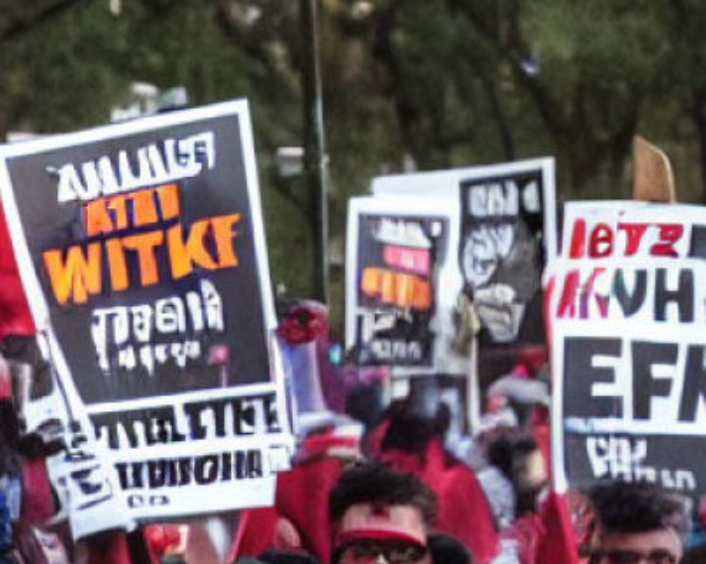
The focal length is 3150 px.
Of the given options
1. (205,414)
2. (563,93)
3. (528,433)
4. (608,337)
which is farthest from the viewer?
(563,93)

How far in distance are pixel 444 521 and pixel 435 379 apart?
314 centimetres

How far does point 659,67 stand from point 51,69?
5.63m

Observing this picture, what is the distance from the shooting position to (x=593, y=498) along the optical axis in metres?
7.57

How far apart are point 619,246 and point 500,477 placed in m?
4.42

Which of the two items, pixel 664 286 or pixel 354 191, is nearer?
pixel 664 286

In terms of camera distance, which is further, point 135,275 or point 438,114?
point 438,114

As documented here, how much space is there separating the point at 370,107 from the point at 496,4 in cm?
310

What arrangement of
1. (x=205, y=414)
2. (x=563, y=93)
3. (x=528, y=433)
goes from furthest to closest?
1. (x=563, y=93)
2. (x=528, y=433)
3. (x=205, y=414)

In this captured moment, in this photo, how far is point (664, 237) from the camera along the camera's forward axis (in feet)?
32.0

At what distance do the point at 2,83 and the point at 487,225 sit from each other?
1525cm

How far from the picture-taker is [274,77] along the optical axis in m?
30.6

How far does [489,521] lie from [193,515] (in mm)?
4012

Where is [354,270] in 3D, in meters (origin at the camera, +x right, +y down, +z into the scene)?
(0.01, -0.05, 14.78)

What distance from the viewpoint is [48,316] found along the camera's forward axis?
8.27 m

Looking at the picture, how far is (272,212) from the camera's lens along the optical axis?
32555 mm

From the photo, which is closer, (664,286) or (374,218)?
(664,286)

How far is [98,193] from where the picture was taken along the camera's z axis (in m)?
8.33

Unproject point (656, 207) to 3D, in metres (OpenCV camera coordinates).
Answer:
(0.94, -0.23, 9.79)

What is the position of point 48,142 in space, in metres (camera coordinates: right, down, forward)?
(-0.80, -0.36, 8.32)

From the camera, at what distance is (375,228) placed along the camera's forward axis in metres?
14.9

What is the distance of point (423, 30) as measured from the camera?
29965 mm

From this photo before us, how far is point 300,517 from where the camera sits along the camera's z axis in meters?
10.9
